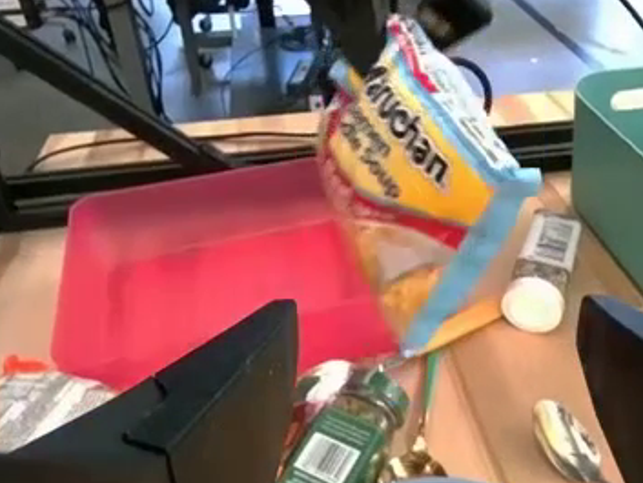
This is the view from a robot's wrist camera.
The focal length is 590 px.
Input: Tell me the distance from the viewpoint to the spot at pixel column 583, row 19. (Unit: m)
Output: The camera is separated from the spot at pixel column 583, row 19 by 3.304m.
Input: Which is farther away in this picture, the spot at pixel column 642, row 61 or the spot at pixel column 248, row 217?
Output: Between the spot at pixel column 642, row 61 and the spot at pixel column 248, row 217, the object deeper in the scene is the spot at pixel column 642, row 61.
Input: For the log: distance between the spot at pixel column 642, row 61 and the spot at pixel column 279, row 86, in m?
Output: A straight line from the spot at pixel column 642, row 61 to the spot at pixel column 279, row 86 would be 1.809m long.
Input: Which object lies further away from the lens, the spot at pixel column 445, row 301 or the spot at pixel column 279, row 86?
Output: Ranking the spot at pixel column 445, row 301 and the spot at pixel column 279, row 86 by depth, the farther comes out as the spot at pixel column 279, row 86.
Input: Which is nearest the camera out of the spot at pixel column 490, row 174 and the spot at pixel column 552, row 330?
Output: Of the spot at pixel column 490, row 174 and the spot at pixel column 552, row 330, nearest the camera position is the spot at pixel column 490, row 174.
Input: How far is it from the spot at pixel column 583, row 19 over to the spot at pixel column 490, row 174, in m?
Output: The direct distance between the spot at pixel column 583, row 19 and the spot at pixel column 490, row 174 works out to 3.653m.
